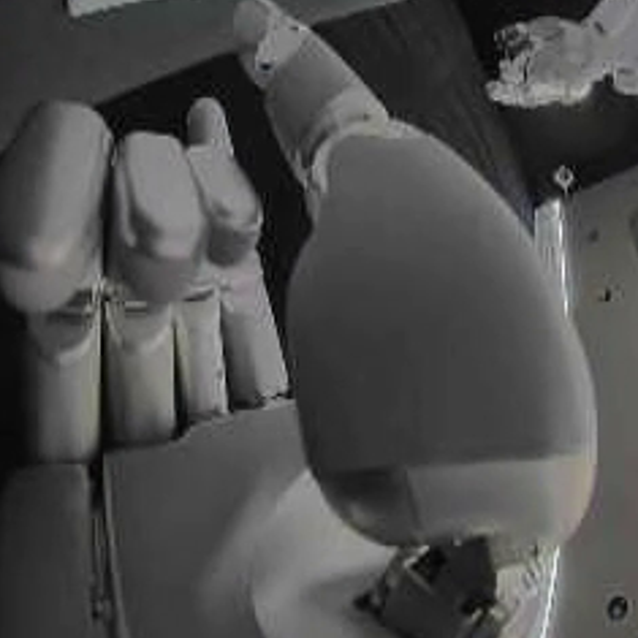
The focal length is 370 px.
### How far from the camera would you say pixel x=568, y=183 is? Measure in meters. Tell me briefly.
The scene depth at pixel x=568, y=183 is 2.26 m.

### How far does pixel x=519, y=82 lie from the point of view of this shot? Measure in meters. Tell me briefly.
The range from the camera to pixel x=519, y=82 is 0.35 m.

### Depth estimate for pixel x=419, y=115, please. Measure in meters. Tell me briefly.
The camera sees pixel x=419, y=115 at a depth of 1.40 m.

### Pixel x=511, y=156 is how far from the camera? Measure in meters. Tell me briefly.
The camera is separated from pixel x=511, y=156 by 2.24 m.

### Estimate how far from the lens pixel x=465, y=25 is. Measure in meters. Tell me briefly.
Judging by eye, pixel x=465, y=25 is 1.92 m from the camera.

